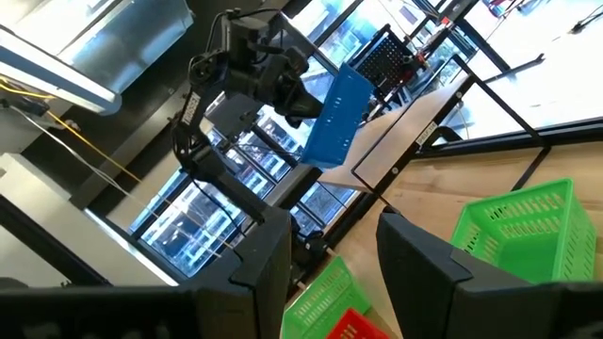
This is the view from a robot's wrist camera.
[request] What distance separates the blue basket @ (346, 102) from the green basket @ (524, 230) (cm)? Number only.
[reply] 28.4
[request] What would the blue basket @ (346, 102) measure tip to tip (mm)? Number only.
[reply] 158
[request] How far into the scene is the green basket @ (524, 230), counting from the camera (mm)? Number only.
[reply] 322
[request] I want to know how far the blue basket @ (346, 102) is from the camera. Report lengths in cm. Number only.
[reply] 47.4
